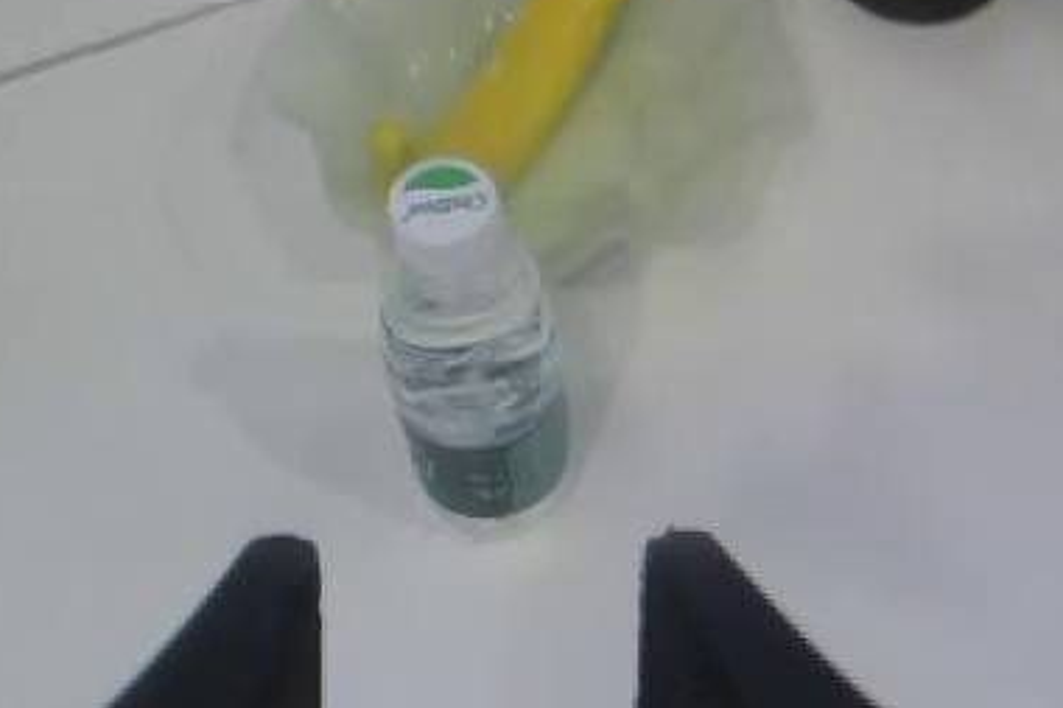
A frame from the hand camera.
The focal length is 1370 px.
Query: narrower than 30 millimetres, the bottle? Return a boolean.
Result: False
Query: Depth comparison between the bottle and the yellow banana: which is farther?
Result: yellow banana
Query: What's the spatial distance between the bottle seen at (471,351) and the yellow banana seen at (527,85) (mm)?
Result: 200
